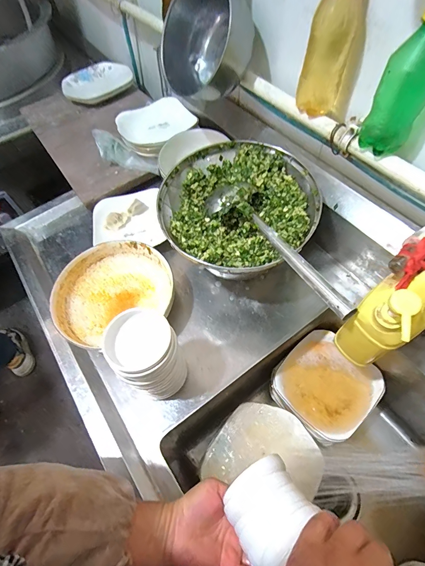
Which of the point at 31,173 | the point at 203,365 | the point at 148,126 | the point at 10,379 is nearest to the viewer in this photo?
the point at 203,365

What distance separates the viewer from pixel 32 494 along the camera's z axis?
0.29 metres

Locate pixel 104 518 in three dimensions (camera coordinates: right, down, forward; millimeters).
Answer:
(-108, 234, 299)

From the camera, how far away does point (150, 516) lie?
336 mm

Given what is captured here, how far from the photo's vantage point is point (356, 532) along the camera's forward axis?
0.27m

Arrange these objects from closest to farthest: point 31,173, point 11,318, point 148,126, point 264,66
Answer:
1. point 264,66
2. point 148,126
3. point 31,173
4. point 11,318

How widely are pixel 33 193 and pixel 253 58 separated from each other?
38.52 inches

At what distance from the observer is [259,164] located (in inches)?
21.96

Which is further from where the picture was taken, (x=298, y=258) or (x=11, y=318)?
(x=11, y=318)

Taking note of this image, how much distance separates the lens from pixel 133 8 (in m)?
0.82

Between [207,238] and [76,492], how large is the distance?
1.241 ft

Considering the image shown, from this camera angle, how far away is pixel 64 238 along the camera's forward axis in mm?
716

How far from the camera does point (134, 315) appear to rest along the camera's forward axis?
434mm

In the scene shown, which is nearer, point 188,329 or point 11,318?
point 188,329

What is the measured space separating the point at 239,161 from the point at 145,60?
74.5 centimetres

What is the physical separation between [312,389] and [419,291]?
347mm

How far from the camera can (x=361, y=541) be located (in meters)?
0.26

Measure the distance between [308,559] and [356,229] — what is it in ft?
1.55

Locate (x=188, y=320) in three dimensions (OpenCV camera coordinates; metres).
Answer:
(-0.047, 0.073, 0.581)

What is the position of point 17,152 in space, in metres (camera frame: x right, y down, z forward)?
(-0.642, -0.431, 0.992)

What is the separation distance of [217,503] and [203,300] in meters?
0.33

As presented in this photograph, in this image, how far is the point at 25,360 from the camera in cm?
133.9
